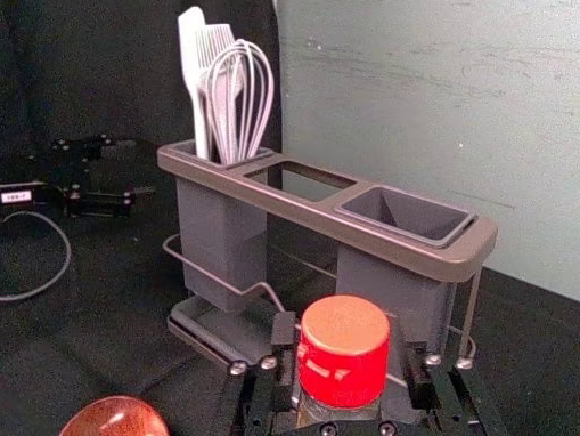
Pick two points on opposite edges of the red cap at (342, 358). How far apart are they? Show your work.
Real size ≈ 3.8 cm
Opposite edges: (336, 409), (350, 295)
Size in pixels = √((350 − 336)² + (409 − 295)²) = 115 px
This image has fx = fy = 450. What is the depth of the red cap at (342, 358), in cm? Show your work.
Depth = focal length × real size ÷ size in pixels = 450 × 3.8 ÷ 115 = 14.9 cm
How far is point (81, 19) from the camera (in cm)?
76.6
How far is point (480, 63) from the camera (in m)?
0.735
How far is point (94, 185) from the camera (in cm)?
39.8
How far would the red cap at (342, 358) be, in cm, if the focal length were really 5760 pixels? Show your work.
Depth = focal length × real size ÷ size in pixels = 5760 × 3.8 ÷ 115 = 190.3 cm
